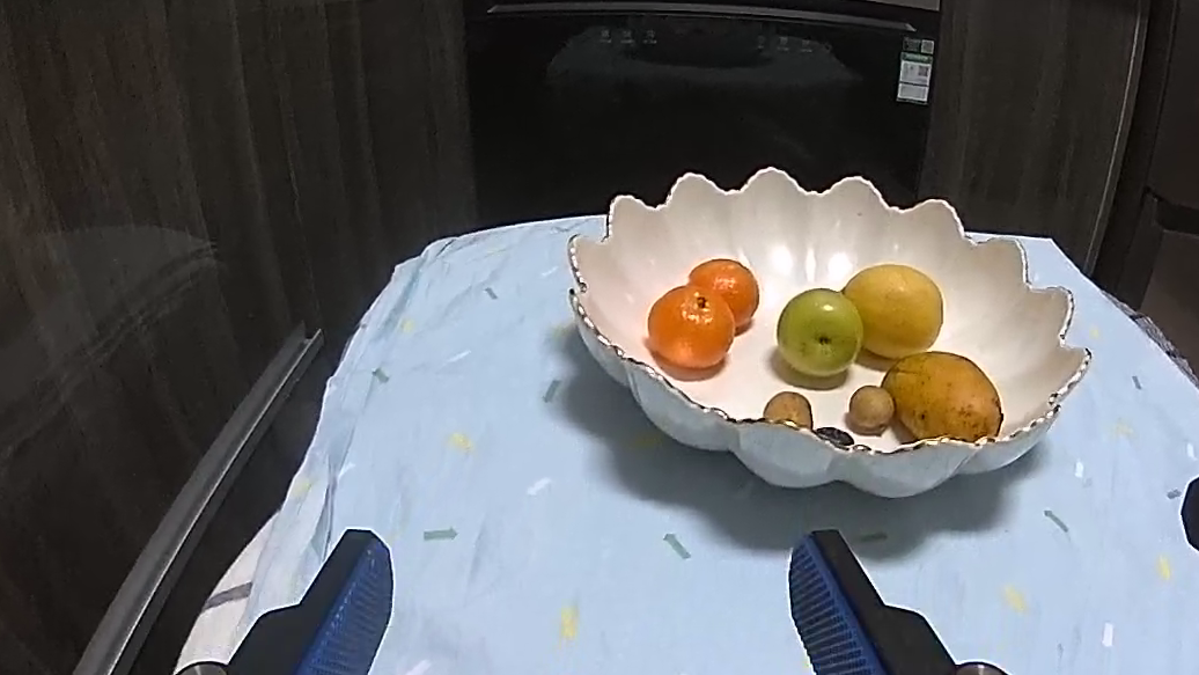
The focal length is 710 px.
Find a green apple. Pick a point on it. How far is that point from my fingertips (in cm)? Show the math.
Where the fingertips would meet: pixel (589, 542), depth ≈ 13.1 cm
Green apple: pixel (819, 325), depth ≈ 36.1 cm
Ahead = object depth - fingertip depth = 36.1 - 13.1 = 23.0 cm
Right of the fingertips ≈ 12.1 cm
Down from the fingertips ≈ -5.1 cm
Total distance = sqrt(ahead^2 + right^2 + down^2) = sqrt(23.0^2 + 12.1^2 + (-5.1)^2) = 26.5 cm
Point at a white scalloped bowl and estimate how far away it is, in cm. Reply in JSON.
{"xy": [794, 236], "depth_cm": 47.5}
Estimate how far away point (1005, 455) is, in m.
0.27
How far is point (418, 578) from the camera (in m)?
0.28
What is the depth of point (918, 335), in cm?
36.8
